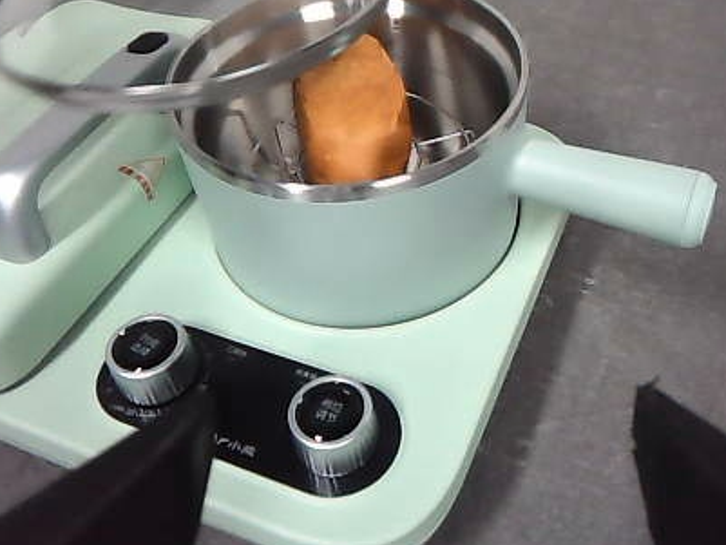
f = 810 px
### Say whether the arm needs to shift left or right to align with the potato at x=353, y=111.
left

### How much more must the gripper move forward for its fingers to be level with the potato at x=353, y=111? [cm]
23

